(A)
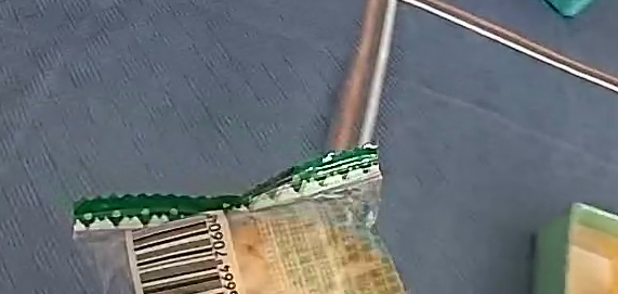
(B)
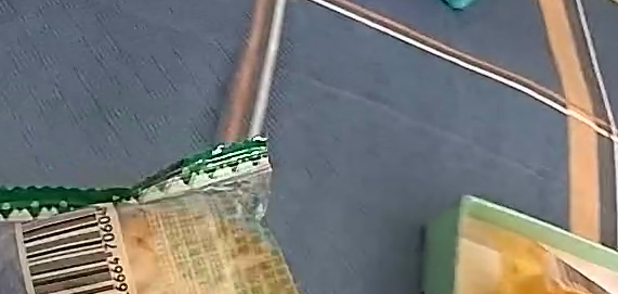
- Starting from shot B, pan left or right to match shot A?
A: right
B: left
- B
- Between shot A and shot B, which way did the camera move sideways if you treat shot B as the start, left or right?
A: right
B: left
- B
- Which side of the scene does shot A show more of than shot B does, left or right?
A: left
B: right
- A
